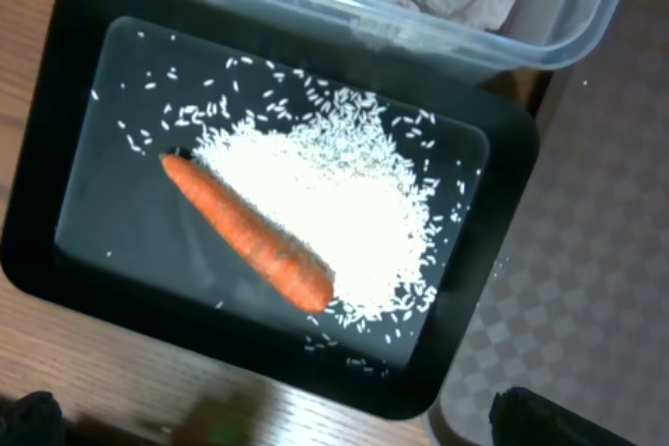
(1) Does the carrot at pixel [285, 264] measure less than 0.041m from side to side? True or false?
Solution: True
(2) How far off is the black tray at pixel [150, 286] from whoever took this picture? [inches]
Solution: 12in
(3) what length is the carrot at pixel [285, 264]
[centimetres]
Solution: 13cm
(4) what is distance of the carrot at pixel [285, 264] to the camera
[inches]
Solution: 10in
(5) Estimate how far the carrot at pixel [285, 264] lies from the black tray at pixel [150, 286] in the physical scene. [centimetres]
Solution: 10cm
